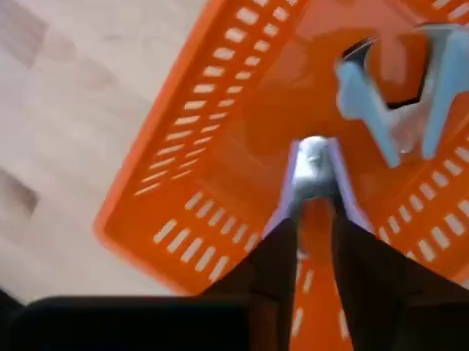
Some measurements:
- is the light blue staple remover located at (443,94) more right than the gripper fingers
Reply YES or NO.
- YES.
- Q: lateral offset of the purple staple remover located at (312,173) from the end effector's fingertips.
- 0.1 cm right.
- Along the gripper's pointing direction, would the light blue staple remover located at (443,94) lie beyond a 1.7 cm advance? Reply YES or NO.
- YES.
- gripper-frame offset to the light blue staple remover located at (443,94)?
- 5.3 cm right, then 4.1 cm up, then 3.2 cm forward.
